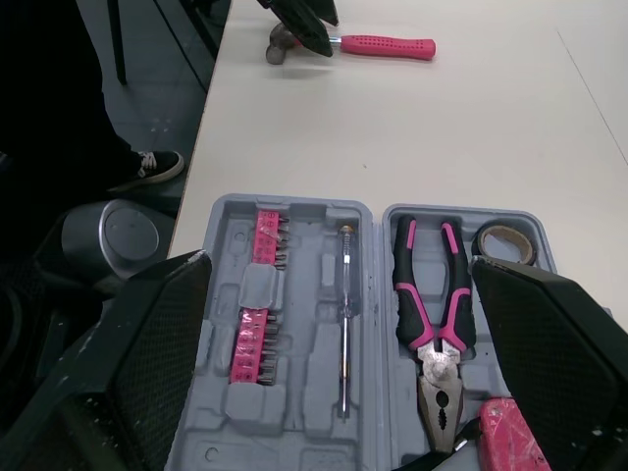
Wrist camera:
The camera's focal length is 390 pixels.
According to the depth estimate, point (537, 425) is 7 centimetres from the camera.
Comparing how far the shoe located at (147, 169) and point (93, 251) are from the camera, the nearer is point (93, 251).
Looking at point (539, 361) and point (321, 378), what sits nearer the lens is point (539, 361).
